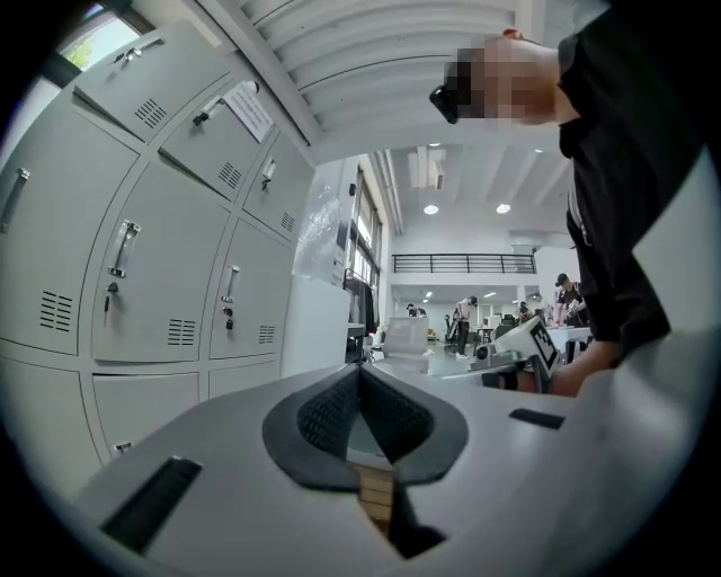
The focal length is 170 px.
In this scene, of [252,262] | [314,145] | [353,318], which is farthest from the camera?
[353,318]

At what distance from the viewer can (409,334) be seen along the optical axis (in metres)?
1.678

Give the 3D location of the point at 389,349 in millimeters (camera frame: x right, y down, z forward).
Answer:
(321, 685, 1721)

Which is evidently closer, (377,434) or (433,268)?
(377,434)

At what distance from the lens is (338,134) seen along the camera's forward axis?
1.324 meters

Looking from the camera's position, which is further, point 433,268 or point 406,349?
point 433,268

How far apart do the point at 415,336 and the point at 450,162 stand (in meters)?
4.601

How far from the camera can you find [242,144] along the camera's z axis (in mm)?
393

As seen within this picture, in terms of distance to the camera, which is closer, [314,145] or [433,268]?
[314,145]

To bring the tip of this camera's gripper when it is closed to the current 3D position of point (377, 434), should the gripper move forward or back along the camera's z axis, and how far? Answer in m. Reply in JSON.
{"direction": "back", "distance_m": 0.026}

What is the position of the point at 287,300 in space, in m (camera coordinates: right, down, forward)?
(-0.309, 0.065, 0.707)

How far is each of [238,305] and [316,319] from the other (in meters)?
0.408

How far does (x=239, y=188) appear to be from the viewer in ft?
1.391

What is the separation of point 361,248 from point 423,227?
11.618 ft

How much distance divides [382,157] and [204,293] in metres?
4.545

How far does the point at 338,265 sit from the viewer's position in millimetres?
2177

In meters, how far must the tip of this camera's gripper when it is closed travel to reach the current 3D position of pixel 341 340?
1.021

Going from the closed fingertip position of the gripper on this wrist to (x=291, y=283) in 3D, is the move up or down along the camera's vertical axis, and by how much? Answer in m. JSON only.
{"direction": "up", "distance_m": 0.062}

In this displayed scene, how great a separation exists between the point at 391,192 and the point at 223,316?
17.509 feet

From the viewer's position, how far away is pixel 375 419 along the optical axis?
87 millimetres

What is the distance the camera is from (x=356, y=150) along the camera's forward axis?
138.7 cm

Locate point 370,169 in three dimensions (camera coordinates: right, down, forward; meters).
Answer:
(0.274, -2.850, 3.704)

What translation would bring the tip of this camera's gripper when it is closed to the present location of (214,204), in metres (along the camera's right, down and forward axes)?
(-0.403, -0.275, 0.247)

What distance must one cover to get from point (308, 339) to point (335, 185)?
6.576ft

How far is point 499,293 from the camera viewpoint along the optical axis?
5.192 m

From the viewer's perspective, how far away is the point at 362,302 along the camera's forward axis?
7.685 feet

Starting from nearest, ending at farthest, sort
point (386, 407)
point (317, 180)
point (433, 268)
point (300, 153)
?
1. point (386, 407)
2. point (300, 153)
3. point (317, 180)
4. point (433, 268)
